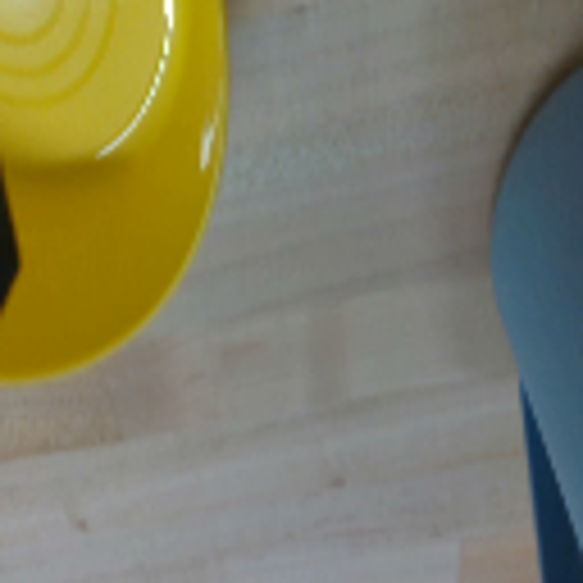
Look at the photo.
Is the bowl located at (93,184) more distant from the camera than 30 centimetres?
no
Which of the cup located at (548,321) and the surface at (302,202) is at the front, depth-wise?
the cup located at (548,321)
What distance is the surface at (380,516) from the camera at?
24.0 centimetres
